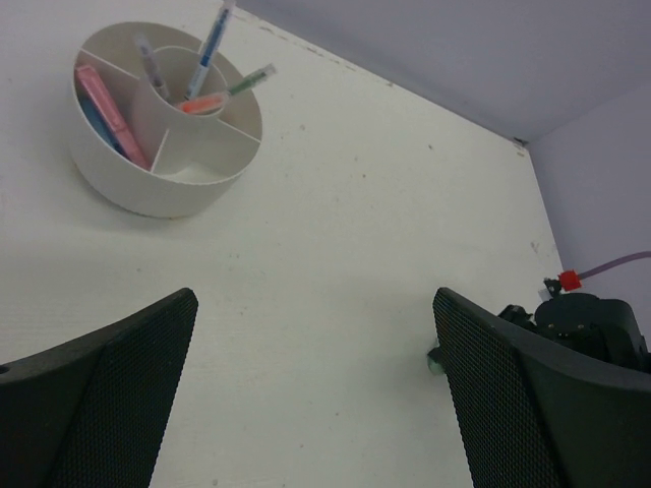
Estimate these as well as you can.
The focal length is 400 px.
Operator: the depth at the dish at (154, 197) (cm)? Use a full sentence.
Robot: The distance between the lens and the dish at (154, 197) is 31.1cm.
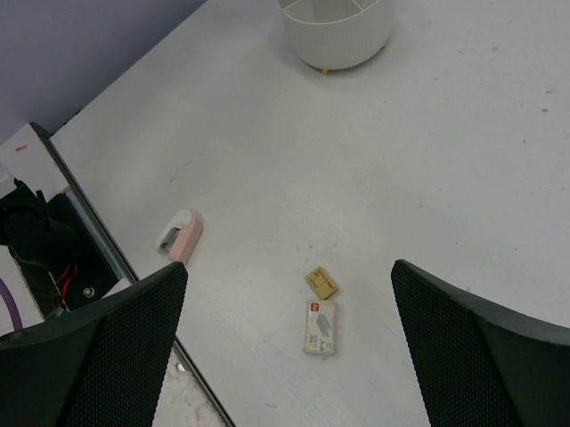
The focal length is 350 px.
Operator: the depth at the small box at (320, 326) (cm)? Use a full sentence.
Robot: The distance between the lens and the small box at (320, 326) is 36.0cm.
